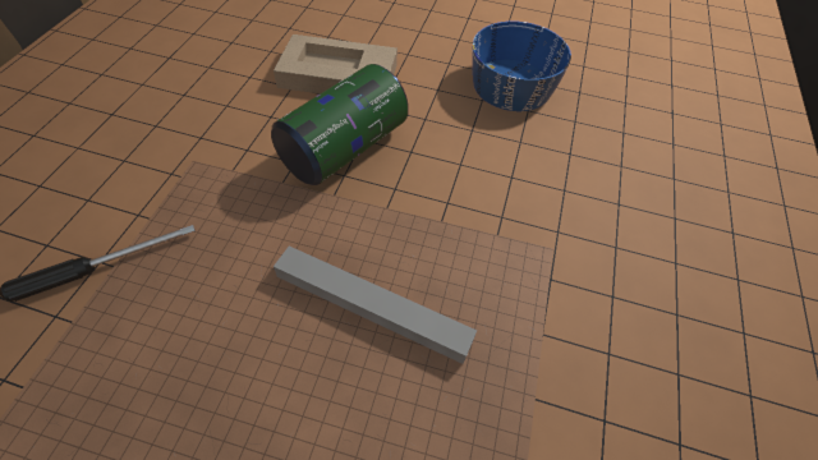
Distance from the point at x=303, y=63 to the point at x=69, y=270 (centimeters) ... 30
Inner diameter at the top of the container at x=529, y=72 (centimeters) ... 10
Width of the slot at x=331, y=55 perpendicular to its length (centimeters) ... 3
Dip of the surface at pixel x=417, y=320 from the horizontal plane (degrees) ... 0
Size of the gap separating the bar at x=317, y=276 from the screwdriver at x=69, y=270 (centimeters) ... 8
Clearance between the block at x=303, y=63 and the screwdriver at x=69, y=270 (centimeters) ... 20
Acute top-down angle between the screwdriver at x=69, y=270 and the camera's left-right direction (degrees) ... 27
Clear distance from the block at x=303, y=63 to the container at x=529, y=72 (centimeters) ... 9
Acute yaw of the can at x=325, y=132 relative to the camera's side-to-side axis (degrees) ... 48
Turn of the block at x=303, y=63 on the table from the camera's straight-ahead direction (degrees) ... 84
